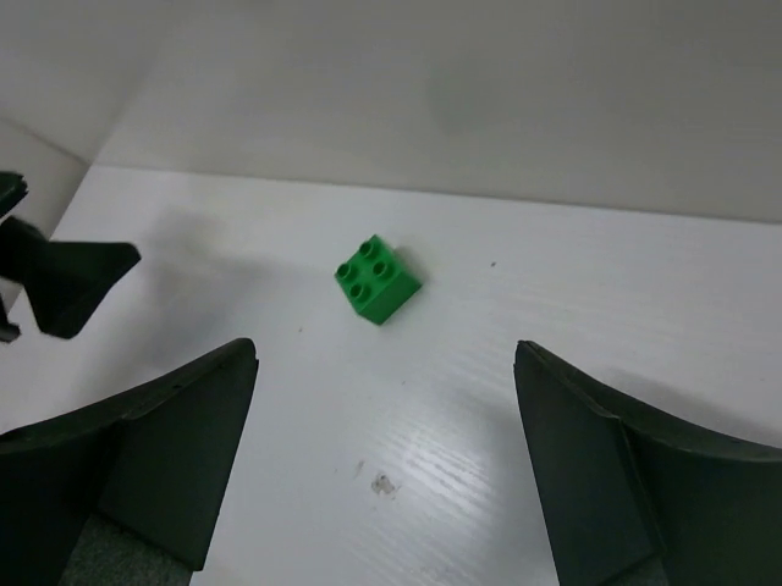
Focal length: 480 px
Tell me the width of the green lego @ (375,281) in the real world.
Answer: Approximately 3.2 centimetres.
